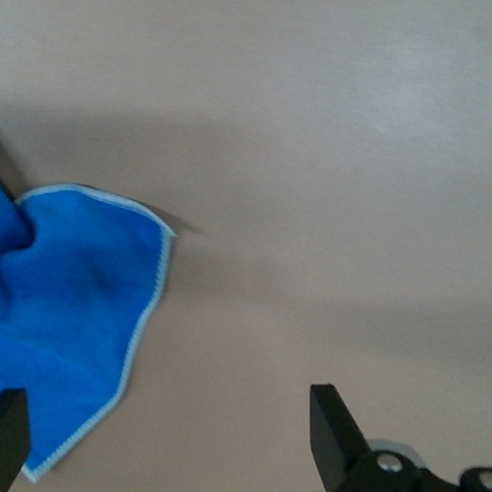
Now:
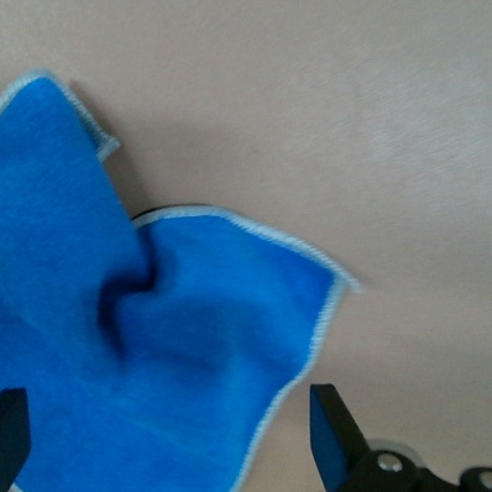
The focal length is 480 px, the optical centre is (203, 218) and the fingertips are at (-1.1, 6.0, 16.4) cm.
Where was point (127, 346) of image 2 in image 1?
[11, 289]
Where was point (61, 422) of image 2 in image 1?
out of view
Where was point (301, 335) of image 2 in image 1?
[147, 273]
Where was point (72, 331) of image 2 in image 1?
out of view
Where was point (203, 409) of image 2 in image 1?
[80, 333]
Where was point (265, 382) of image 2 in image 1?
[125, 310]
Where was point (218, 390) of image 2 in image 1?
[88, 318]
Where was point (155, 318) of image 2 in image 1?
[30, 268]
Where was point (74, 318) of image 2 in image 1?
out of view
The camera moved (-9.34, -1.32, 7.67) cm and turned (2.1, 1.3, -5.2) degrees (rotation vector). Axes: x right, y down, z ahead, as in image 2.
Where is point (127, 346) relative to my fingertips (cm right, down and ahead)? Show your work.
Match in image 1: (11, 289)
Lens distortion: small
With the camera's turn undone = (11, 289) rotated by (-2.1, -1.3, 5.2) degrees = (-9, 289)
Disparity in x = -9 - 127 = -136 px
Pixels from centre = -9 - 203 = -212 px
Depth = (focal length * move right - pixels from centre * move ahead) / disparity = (480 * (-9.34) - (-212) * 7.67) / (-136) = (-4483.2 - (-1626.04)) / (-136) = -2857.16 / (-136) = 21.0 cm
Right of the camera = (x - centre x) * depth / focal length = (127 - 203) * 21.0 / 480 = -3.3 cm
Down from the camera = (y - centre y) * depth / focal length = (346 - 218) * 21.0 / 480 = 5.6 cm
Offset = (right, down, depth) - fingertips = (-3.3, 5.6, 21.0) - (-1.1, 6.0, 16.4) = (-2.2, -0.4, 4.6) cm
Would closing now pinch that exact spot? no
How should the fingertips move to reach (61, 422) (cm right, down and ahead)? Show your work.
Match in image 1: out of view, so can't triangulate
Depth by eye: about 25.0 cm
Right of the camera = (x - centre x) * depth / focal length = (61 - 203) * 25.0 / 480 = -7.4 cm
Down from the camera = (y - centre y) * depth / focal length = (422 - 218) * 25.0 / 480 = 10.6 cm
Offset = (right, down, depth) - fingertips = (-7.4, 10.6, 25.0) - (-1.1, 6.0, 16.4) = (-6.3, 4.6, 8.6) cm
Would closing now pinch that exact spot? no
